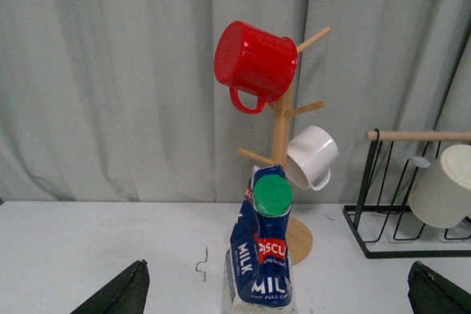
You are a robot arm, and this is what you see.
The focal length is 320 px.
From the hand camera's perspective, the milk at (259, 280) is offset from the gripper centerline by 12 cm down.
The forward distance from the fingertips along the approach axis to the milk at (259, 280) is 11 cm.
